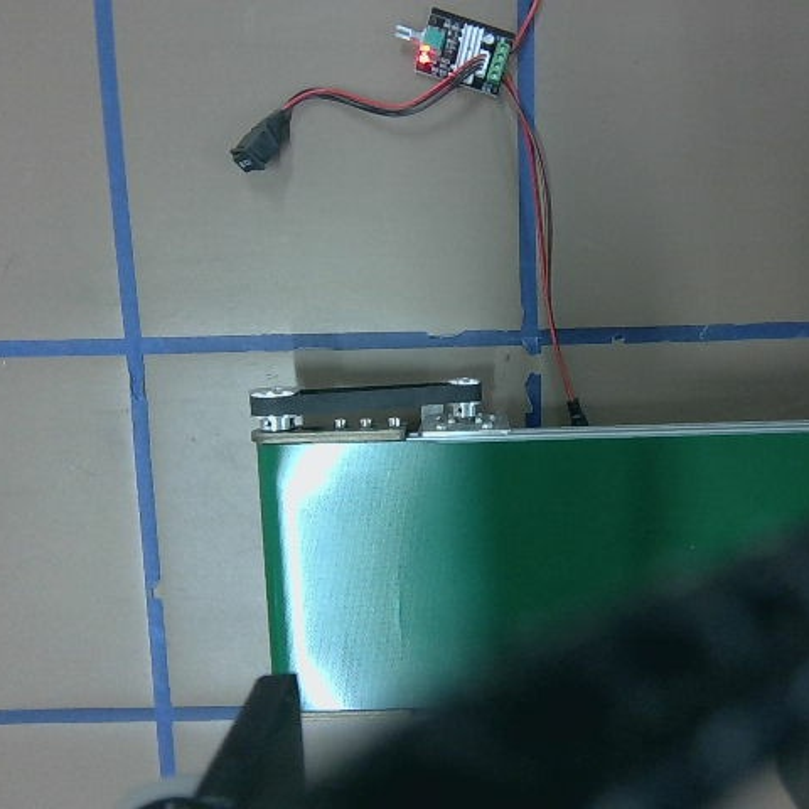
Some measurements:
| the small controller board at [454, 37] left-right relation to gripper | Left |
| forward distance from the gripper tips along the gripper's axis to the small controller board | 31.0 centimetres |
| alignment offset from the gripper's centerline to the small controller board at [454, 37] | 2.5 centimetres left / 23.3 centimetres up |
